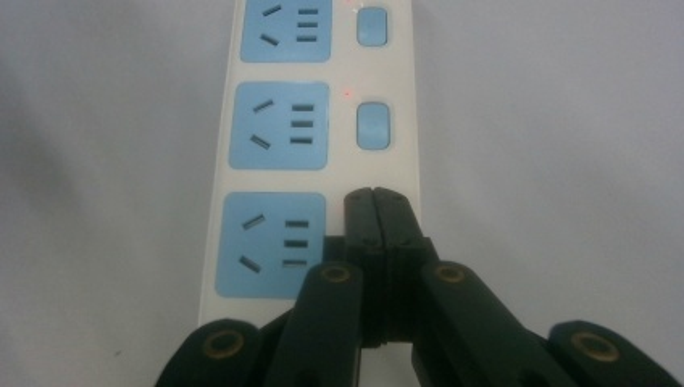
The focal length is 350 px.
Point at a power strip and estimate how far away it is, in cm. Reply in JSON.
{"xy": [320, 133], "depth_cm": 12.3}
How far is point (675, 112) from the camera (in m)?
0.15
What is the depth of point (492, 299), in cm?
6.4
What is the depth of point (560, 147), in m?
0.15
